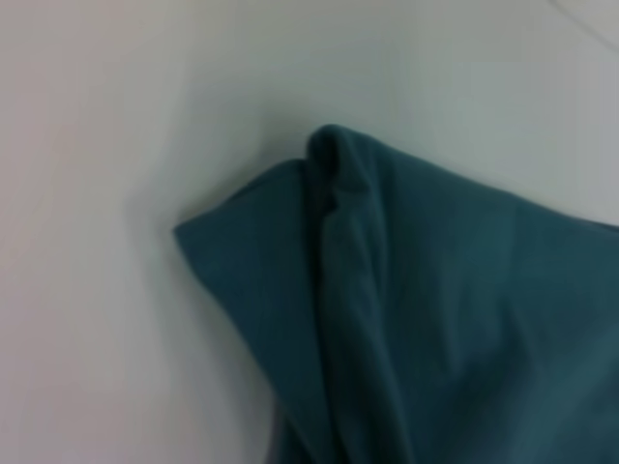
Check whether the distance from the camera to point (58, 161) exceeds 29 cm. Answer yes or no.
no
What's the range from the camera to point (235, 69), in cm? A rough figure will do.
23 cm
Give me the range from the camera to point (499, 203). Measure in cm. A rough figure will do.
30 cm
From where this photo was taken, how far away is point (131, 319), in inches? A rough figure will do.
7 in
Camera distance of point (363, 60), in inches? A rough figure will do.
11 in
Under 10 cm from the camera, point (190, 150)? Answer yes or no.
no
